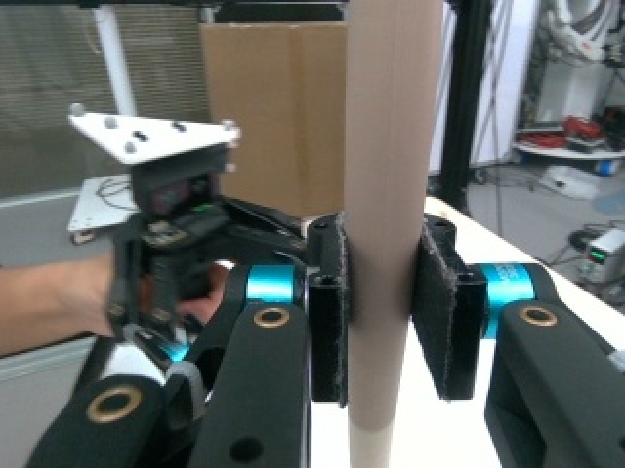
Question: Depth of the spot at column 65, row 207 from the viewer?
A: 1.58 metres B: 2.36 metres C: 1.05 metres
Answer: B

Question: Of the spot at column 231, row 108 and the spot at column 372, row 149, which sits deeper in the scene?
A: the spot at column 372, row 149 B: the spot at column 231, row 108
Answer: B

Question: I'm checking: the spot at column 30, row 69 further than 1 metre from the camera?
A: No B: Yes
Answer: B

Question: Estimate how far from the lens the spot at column 375, row 213 is.
A: 0.13 metres B: 0.09 metres
Answer: B

Question: Estimate depth: the spot at column 579, row 100.
A: 1.71 metres B: 1.09 metres C: 4.21 metres D: 2.68 metres
Answer: D

